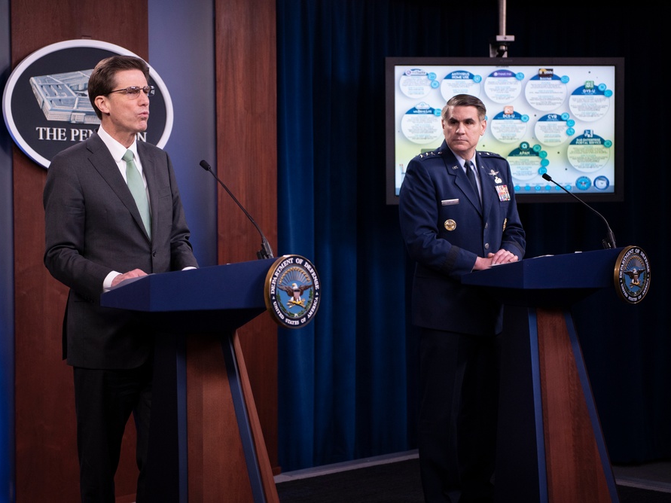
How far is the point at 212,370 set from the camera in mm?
1950

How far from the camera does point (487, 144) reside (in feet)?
12.9

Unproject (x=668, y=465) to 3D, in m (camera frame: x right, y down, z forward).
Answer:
(1.91, 1.23, 4.43)

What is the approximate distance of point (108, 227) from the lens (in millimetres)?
2169

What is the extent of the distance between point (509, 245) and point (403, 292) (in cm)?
125

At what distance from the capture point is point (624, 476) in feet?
12.9

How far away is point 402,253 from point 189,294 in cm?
255

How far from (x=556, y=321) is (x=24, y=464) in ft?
7.08

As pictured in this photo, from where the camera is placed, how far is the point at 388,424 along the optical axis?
422 centimetres

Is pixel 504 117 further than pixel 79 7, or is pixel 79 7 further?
pixel 504 117

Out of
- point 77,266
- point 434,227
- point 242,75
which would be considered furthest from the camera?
point 242,75

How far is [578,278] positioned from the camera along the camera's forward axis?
237cm

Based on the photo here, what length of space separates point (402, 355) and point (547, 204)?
46.4 inches

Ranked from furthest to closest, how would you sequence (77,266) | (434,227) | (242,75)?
(242,75) > (434,227) > (77,266)

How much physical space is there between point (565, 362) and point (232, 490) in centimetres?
117

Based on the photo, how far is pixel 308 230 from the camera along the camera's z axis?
3983 millimetres

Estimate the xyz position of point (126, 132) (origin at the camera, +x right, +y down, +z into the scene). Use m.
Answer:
(-0.60, -0.34, 2.24)

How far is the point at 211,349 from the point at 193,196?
5.74ft

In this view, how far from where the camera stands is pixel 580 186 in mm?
3945

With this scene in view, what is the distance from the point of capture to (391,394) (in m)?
4.22

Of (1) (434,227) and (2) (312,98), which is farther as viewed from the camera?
(2) (312,98)

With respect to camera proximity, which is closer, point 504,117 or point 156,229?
point 156,229

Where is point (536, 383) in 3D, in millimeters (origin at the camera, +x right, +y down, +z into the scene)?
(637, 419, 2453)
